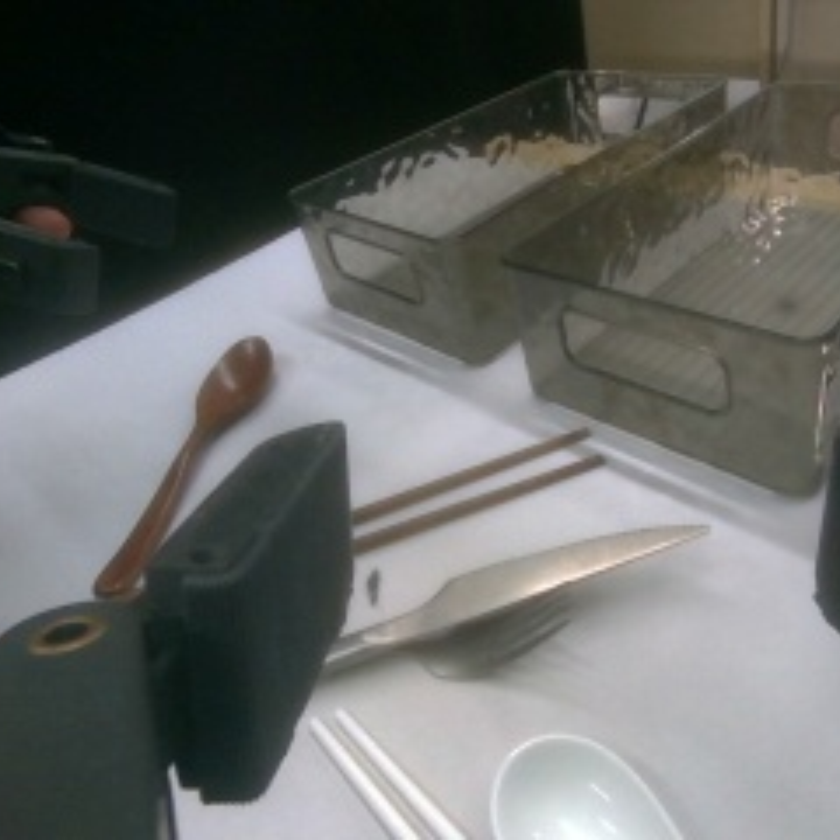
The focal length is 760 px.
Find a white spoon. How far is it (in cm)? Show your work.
Position in the image: (572, 796)
Edges: (495, 787), (645, 787)
Size in the image = 645 - 495 = 150 px
Real size ≈ 4.2 cm
Depth = focal length · real size / size in the image = 760 · 4.2 / 150 = 21.3 cm
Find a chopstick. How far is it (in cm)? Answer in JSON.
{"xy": [386, 789], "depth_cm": 23.8}
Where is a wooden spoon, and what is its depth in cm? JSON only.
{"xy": [236, 383], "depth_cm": 42.6}
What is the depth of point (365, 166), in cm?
49.2
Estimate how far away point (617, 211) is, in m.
0.392
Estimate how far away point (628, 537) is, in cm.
27.2
